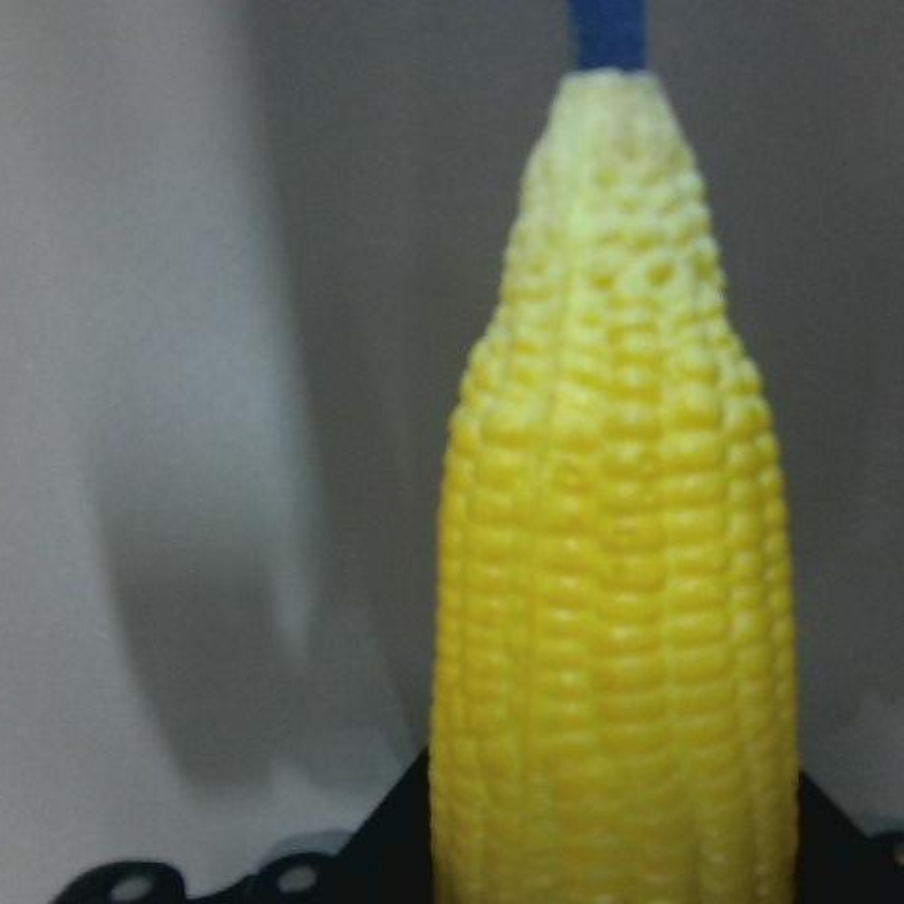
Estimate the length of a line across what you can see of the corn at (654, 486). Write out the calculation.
True span ≈ 4.4 cm
Edge pixels: (445, 486), (780, 486)
Span in the image = 780 − 445 = 335 px
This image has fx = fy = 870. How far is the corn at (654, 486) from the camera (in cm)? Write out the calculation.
Distance = focal length × true span / span in the image = 870 × 4.4 / 335 = 11.4 cm
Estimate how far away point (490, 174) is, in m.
0.130
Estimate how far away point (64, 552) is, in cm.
14.5
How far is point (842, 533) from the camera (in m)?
0.150
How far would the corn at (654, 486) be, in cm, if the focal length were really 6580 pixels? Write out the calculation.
Distance = focal length × true span / span in the image = 6580 × 4.4 / 335 = 86.4 cm
